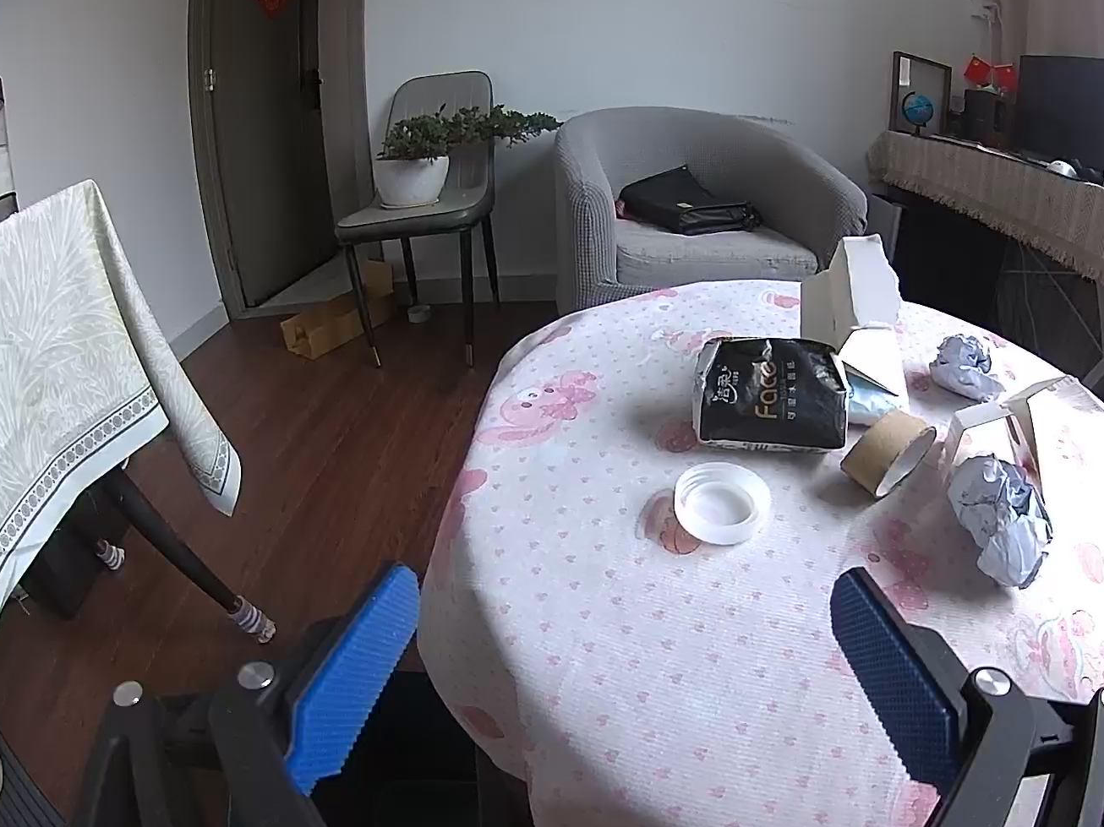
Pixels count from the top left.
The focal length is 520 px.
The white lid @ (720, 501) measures 4.1 centimetres across.
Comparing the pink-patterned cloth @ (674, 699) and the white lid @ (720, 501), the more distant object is the white lid.
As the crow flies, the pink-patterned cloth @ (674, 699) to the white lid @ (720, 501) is 9.0 centimetres.
